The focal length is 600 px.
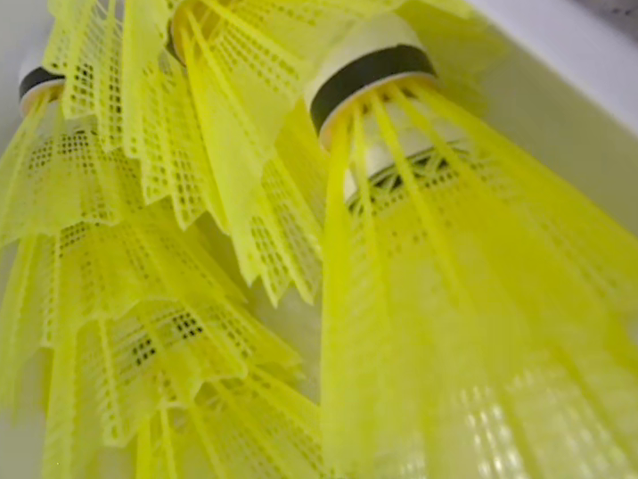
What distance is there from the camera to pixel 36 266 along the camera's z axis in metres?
0.157

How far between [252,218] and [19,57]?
0.115 metres

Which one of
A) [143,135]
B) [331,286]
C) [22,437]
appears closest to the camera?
[331,286]

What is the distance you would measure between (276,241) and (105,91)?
6.0 cm

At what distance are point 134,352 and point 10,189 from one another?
55 mm

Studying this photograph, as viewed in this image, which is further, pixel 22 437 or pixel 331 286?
pixel 22 437

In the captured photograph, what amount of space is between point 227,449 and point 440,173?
8.1cm

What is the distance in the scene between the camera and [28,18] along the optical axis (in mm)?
177

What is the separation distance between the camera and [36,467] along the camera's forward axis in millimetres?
161

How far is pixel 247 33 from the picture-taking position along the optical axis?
0.369 ft

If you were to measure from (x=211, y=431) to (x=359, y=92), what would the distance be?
0.081 metres

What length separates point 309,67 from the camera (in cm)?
10.6

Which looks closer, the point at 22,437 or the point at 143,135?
the point at 143,135

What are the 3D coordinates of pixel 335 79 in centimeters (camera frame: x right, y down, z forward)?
(0.3, -2.6, 10.3)

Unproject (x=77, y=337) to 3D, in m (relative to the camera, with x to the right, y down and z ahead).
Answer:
(-0.056, 0.021, 0.147)

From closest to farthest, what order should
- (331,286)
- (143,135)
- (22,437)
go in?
(331,286) → (143,135) → (22,437)

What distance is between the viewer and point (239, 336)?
14.4 cm

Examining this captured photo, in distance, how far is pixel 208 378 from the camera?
0.459 ft

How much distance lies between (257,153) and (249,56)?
19 millimetres

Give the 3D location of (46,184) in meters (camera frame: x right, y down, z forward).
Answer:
(-0.068, -0.014, 0.155)

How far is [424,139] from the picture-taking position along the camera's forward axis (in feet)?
0.313

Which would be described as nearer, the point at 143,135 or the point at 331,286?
the point at 331,286

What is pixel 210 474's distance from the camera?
0.455ft
